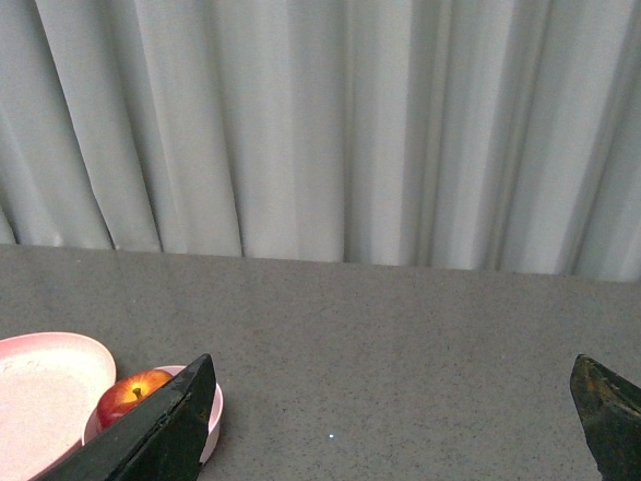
In the gripper's forward direction, the gap from the tips to the apple measures 0.186 meters.
The horizontal offset in the image from the tool tip to the apple is 0.195 meters to the left.
For the jaws to point directly at the apple, the camera frame direction is down.
